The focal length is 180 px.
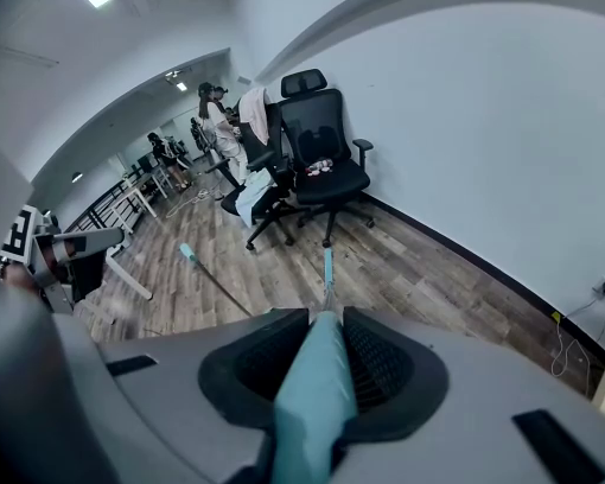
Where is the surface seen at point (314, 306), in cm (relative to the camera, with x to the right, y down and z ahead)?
(6.9, 39.0, 106.4)

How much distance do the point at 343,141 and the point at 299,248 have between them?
0.93m

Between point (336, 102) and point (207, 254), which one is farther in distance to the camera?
point (207, 254)

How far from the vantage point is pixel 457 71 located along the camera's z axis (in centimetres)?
37.3

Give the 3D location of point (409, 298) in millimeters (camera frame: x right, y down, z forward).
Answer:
(588, 331, 886)

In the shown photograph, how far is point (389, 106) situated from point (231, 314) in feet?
5.53

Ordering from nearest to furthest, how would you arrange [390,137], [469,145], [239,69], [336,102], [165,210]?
1. [469,145]
2. [390,137]
3. [336,102]
4. [239,69]
5. [165,210]

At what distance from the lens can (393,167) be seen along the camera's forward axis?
3.539ft

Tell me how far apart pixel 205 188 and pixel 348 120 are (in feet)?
10.86

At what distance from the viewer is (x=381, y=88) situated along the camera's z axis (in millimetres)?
766

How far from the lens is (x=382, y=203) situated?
1.41 metres

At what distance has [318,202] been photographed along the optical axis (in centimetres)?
112.0

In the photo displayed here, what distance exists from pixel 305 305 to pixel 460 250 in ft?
3.43

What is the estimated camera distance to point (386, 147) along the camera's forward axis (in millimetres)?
1031

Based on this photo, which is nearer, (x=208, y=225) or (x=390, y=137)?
(x=390, y=137)

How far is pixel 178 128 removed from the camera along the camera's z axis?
14.209 ft

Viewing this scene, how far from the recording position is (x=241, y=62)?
192.8 cm

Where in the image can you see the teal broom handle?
(309, 419)
